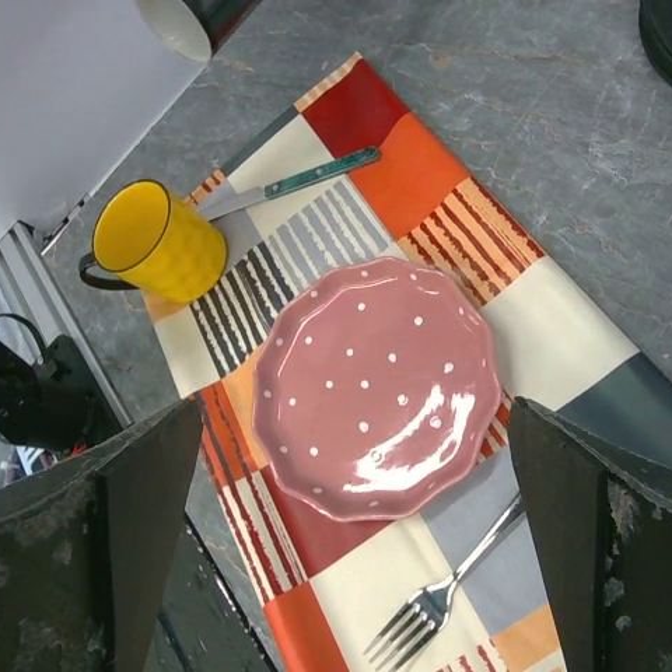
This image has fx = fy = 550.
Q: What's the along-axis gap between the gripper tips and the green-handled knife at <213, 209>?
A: Roughly 369 millimeters
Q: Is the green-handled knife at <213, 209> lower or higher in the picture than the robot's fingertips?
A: Higher
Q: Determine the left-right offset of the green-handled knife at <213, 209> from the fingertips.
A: Left: 143 millimeters
